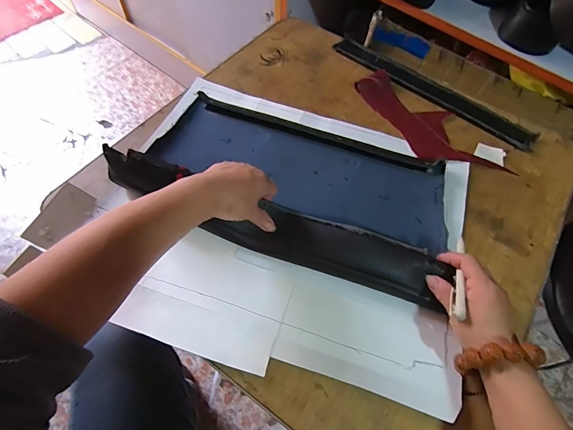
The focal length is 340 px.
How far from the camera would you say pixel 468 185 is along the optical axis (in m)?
0.50

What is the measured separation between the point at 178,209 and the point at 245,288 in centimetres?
15.1

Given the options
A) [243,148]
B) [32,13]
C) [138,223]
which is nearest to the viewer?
[138,223]

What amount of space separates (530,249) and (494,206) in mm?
72

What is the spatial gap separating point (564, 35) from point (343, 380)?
564 mm

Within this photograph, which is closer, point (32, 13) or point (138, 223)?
point (138, 223)

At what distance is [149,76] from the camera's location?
139.5 cm

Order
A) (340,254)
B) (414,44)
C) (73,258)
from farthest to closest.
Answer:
(414,44) → (340,254) → (73,258)

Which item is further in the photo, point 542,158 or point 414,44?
point 414,44

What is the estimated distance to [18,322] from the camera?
0.636ft

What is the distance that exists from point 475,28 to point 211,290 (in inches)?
23.32

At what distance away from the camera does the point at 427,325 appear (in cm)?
39.5

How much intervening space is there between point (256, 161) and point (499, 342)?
36.6cm

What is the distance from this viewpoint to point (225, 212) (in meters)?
0.35

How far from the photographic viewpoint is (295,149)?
521 millimetres

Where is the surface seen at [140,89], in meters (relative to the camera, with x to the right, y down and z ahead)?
(-0.591, -0.506, 1.370)

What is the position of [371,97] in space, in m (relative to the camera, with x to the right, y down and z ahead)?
(0.146, -0.201, 0.581)

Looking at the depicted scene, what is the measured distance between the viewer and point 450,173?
50.0 cm

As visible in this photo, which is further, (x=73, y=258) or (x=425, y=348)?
(x=425, y=348)

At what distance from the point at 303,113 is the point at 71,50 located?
1.43m

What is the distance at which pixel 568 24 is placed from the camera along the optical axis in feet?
1.55

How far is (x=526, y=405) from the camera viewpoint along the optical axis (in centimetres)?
28.9

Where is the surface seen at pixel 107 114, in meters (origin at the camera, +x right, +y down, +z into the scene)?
(-0.670, -0.376, 1.267)
